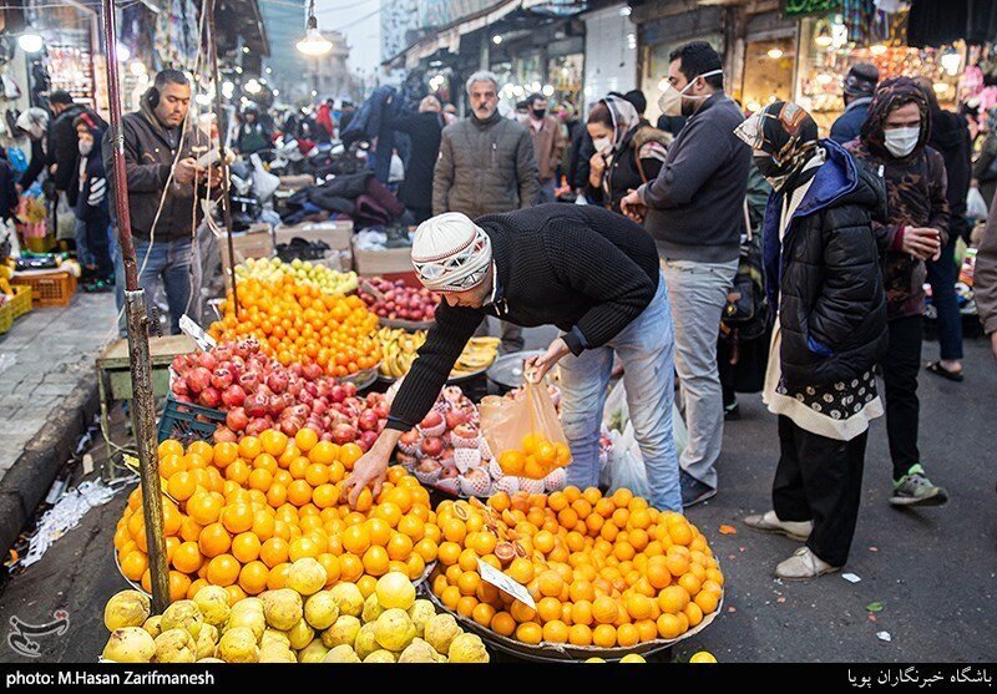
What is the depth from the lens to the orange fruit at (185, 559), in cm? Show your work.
Opposite edges: (187, 541), (187, 574)
Physical size across the view ≈ 10.8 cm
Apparent size = 574 − 541 = 33 px
Focal length ≈ 800 px
Depth = focal length × physical size / apparent size = 800 × 10.8 / 33 = 261.8 cm
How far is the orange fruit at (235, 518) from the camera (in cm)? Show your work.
Opposite edges: (221, 518), (253, 518)
Physical size across the view ≈ 11.1 cm
Apparent size = 253 − 221 = 32 px
Depth = focal length × physical size / apparent size = 800 × 11.1 / 32 = 277.5 cm
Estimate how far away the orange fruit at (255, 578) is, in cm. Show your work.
Opposite edges: (254, 560), (254, 595)
Physical size across the view ≈ 11.2 cm
Apparent size = 595 − 560 = 35 px
Depth = focal length × physical size / apparent size = 800 × 11.2 / 35 = 256.0 cm
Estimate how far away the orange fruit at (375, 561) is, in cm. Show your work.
Opposite edges: (375, 545), (375, 577)
Physical size across the view ≈ 10.9 cm
Apparent size = 577 − 545 = 32 px
Depth = focal length × physical size / apparent size = 800 × 10.9 / 32 = 272.5 cm
